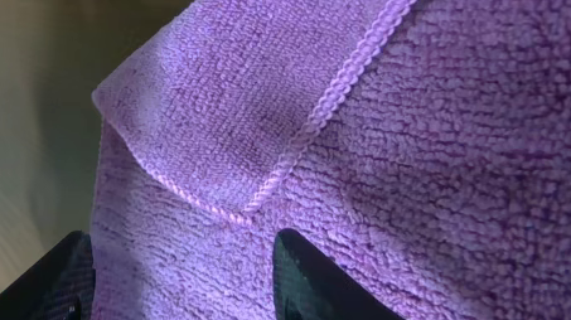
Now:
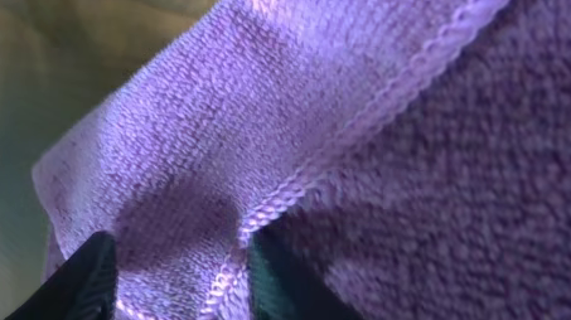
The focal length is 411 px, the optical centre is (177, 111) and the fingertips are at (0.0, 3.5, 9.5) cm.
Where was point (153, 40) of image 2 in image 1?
out of view
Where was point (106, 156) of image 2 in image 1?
[171, 75]
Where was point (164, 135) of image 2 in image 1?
[218, 55]
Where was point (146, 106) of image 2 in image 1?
[204, 32]
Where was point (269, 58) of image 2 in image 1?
out of view
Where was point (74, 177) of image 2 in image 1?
[139, 97]
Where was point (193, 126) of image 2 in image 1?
[241, 48]
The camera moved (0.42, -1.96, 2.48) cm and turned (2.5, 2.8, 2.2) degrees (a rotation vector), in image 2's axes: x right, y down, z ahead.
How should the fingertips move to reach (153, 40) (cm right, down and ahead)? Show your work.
In image 1: out of view, so can't triangulate
Depth ≈ 12.2 cm
Right of the camera = (x - centre x) * depth / focal length = (153 - 177) * 12.2 / 411 = -0.7 cm
Down from the camera = (y - centre y) * depth / focal length = (40 - 111) * 12.2 / 411 = -2.1 cm
Offset = (right, down, depth) - fingertips = (-0.7, -2.1, 12.2) - (0.0, 3.5, 9.5) = (-0.7, -5.6, 2.7) cm
Between the fingers? no
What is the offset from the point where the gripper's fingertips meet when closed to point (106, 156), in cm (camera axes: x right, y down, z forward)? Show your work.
In image 1: (171, 75)
Lens distortion: small
Corrected for the turn = (171, 75) rotated by (-2.5, -2.8, -2.2) degrees = (150, 94)
Shift in y = 94 - 156 = -62 px
Pixels from centre = 94 - 111 = -17 px
Depth = (focal length * move down - pixels from centre * move ahead) / shift = (411 * (-1.96) - (-17) * 2.48) / (-62) = (-805.56 - (-42.16)) / (-62) = -763.4 / (-62) = 12.3 cm
Right of the camera = (x - centre x) * depth / focal length = (106 - 177) * 12.3 / 411 = -2.1 cm
Down from the camera = (y - centre y) * depth / focal length = (156 - 111) * 12.3 / 411 = 1.3 cm
Offset = (right, down, depth) - fingertips = (-2.1, 1.3, 12.3) - (0.0, 3.5, 9.5) = (-2.1, -2.2, 2.8) cm
Between the fingers? no
